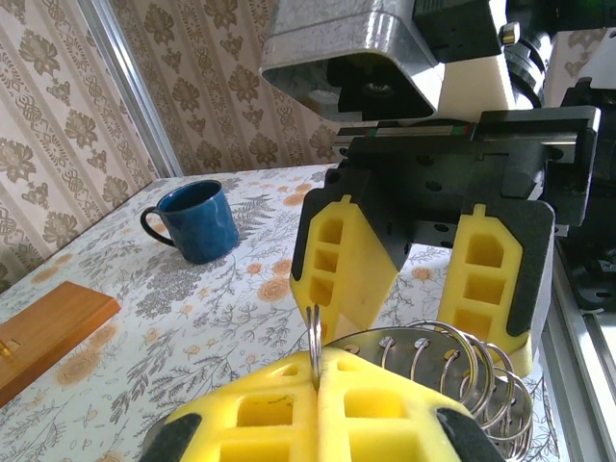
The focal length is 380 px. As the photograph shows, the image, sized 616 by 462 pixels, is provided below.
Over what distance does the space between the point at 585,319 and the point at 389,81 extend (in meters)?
0.314

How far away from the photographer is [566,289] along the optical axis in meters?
0.338

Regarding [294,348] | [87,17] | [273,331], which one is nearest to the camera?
[294,348]

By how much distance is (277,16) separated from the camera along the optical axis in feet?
0.329

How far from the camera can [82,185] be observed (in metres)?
0.707

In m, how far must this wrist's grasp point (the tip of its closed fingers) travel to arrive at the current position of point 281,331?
0.284

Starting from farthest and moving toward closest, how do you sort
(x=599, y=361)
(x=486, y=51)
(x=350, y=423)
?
(x=599, y=361)
(x=486, y=51)
(x=350, y=423)

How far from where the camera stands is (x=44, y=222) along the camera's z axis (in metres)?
0.642

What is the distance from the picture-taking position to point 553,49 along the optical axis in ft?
1.811

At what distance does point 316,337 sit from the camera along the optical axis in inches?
3.48

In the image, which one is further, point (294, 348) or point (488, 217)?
point (294, 348)

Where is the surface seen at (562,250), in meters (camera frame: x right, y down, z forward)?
(0.248, 0.019, 0.366)

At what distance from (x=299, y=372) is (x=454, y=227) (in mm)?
111

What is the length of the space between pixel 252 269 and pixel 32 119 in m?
0.486

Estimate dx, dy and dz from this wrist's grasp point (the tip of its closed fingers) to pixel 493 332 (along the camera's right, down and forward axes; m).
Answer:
(0.051, -0.005, 0.014)

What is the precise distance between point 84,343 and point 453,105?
1.489ft

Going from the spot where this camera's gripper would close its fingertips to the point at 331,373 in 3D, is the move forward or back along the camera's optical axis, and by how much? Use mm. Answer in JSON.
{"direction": "back", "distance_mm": 17}

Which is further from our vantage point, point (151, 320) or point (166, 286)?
point (166, 286)

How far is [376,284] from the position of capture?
6.40 inches

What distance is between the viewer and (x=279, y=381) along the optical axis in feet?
0.245

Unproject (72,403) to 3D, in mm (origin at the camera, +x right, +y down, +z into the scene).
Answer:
(-224, 162, 349)

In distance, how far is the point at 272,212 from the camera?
1.941ft

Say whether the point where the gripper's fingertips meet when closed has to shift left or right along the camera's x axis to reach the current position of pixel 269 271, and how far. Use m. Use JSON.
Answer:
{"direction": "left", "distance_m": 0.053}

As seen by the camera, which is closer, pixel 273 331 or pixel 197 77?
pixel 273 331

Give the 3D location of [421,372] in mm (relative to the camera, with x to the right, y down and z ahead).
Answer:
(29, 37, 97)

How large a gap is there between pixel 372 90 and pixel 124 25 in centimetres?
82.6

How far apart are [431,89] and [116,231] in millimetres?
680
